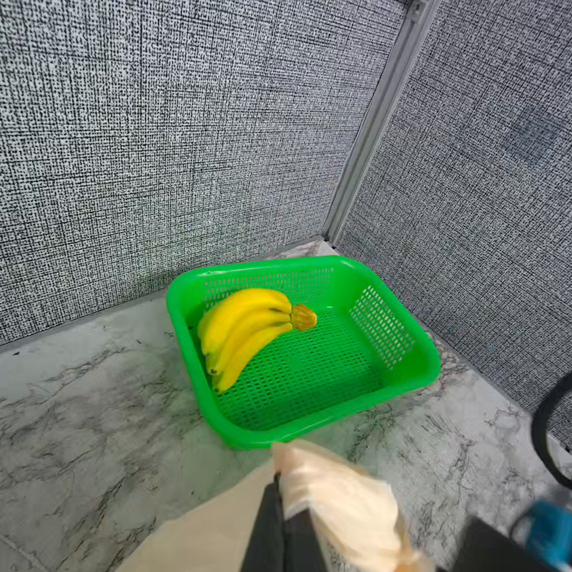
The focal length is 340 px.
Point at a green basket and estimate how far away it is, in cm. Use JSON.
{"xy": [324, 372], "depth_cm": 54.6}
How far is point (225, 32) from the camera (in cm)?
41.7
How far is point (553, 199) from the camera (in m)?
0.563
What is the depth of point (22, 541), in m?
0.314
